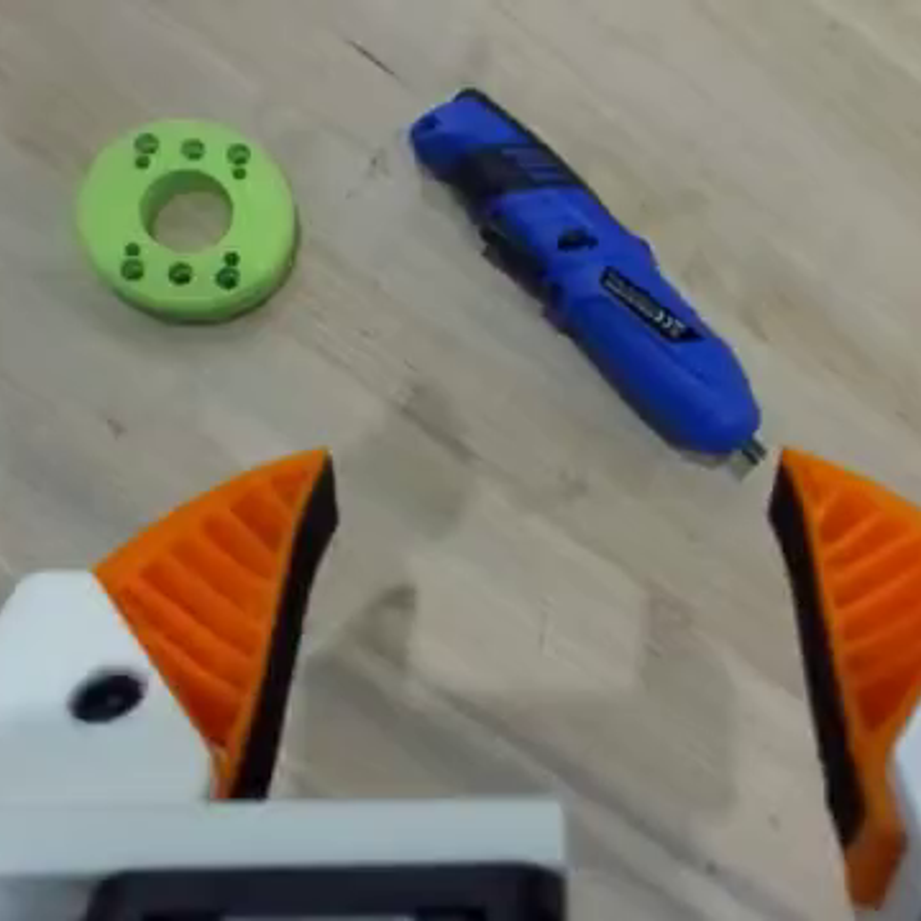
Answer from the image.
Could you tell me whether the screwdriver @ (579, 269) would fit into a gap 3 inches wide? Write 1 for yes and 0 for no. 1
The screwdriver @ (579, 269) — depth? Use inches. The depth is 15.9 inches.
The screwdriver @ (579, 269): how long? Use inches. close to 8.5 inches
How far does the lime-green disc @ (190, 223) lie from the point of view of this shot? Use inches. Roughly 16.3 inches.
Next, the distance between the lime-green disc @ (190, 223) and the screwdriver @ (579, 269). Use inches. roughly 6.8 inches
